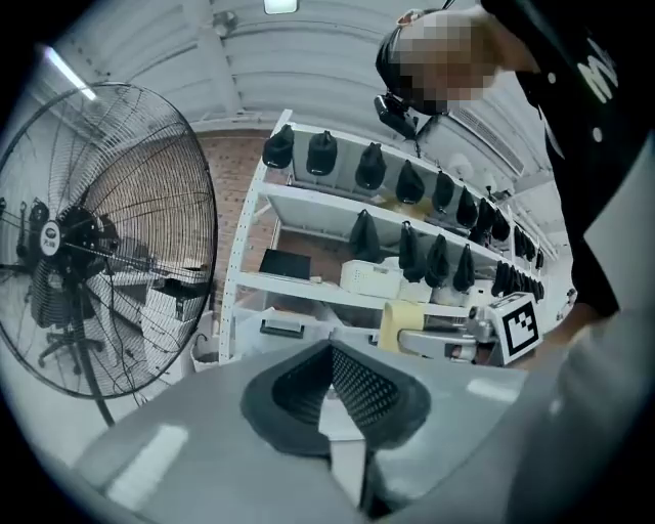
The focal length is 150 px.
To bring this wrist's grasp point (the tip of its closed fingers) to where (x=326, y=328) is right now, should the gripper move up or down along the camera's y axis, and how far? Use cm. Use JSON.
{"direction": "down", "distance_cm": 21.0}

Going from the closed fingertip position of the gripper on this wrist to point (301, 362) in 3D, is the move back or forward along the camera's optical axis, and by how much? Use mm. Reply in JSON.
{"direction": "back", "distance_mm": 33}

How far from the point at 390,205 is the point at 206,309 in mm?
1549

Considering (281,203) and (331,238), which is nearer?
(281,203)

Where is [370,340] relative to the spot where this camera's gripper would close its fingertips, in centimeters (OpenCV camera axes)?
(16.6, 27.1, 48.5)

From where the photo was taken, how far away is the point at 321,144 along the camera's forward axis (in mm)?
602

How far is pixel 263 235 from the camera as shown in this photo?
4.080 feet

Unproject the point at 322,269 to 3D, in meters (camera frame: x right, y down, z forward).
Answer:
(-0.055, 0.056, 1.289)

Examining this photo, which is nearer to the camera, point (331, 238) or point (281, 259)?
point (281, 259)

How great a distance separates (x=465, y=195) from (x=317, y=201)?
0.938m

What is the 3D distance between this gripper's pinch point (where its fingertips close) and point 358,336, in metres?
0.554

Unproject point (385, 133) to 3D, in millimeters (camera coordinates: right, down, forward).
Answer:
(663, -1544, 1456)

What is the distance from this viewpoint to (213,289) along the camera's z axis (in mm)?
1158

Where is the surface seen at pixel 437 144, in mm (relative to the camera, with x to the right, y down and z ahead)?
(1080, -1186, 1126)

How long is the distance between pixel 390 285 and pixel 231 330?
29.08 inches

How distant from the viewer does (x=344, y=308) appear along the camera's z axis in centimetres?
116.5

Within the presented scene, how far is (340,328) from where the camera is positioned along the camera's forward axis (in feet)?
1.949

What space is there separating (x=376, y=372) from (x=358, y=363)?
14 millimetres

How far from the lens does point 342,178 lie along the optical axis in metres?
1.104

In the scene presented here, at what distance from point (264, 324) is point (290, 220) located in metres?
0.771

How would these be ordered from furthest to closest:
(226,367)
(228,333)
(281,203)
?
(281,203) → (228,333) → (226,367)

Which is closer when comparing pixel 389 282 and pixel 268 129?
pixel 389 282

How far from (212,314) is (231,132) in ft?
6.308

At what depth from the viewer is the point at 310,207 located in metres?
0.748

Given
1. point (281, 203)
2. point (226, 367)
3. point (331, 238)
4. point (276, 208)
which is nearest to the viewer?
point (226, 367)

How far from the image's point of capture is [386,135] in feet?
4.876

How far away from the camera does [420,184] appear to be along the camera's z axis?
663 millimetres
